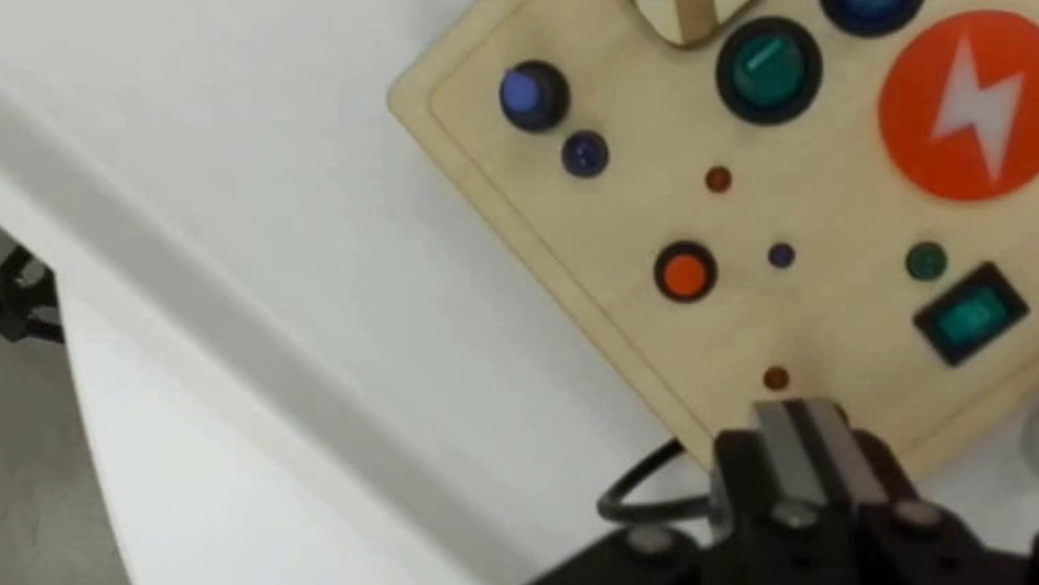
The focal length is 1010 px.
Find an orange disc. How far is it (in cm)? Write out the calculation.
Position in the image: (979, 86)
Opposite edges: (977, 11), (977, 200)
Size in pixels = 200 - 11 = 189 px
Real size ≈ 3.8 cm
Distance from the camera = focal length × real size / size in pixels = 1010 × 3.8 / 189 = 20.3 cm
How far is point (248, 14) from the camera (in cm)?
25.6
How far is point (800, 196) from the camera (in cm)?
21.6
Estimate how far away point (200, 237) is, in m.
0.273
